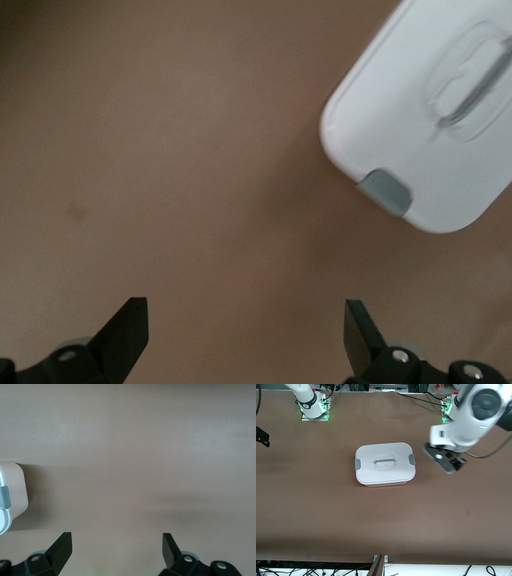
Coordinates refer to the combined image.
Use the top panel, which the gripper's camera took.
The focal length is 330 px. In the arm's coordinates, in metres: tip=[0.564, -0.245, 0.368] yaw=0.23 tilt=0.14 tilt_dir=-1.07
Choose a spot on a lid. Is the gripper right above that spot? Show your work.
Lid: at (446, 109)
Spot straight below the gripper: (253, 169)
Offset right in the picture ≈ 0.224 m
Offset up in the picture ≈ 0.089 m
Picture right, in the arm's axes = (cos(yaw), sin(yaw)) = (cos(0.23), sin(0.23)) = (0.974, 0.228)
Picture up, in the arm's axes = (-sin(yaw), cos(yaw)) = (-0.228, 0.974)
Move = offset right · picture right + offset up · picture up = 0.224 · (0.974, 0.228) + 0.089 · (-0.228, 0.974) = (0.198, 0.138) m
Goal = tip + move = (0.564, -0.245) + (0.198, 0.138) = (0.762, -0.107) m
Length of the move = √(0.198² + 0.138²) = 0.241 m
Lined up (within 0.02 m)? 0.241 ≥ 0.02, so no
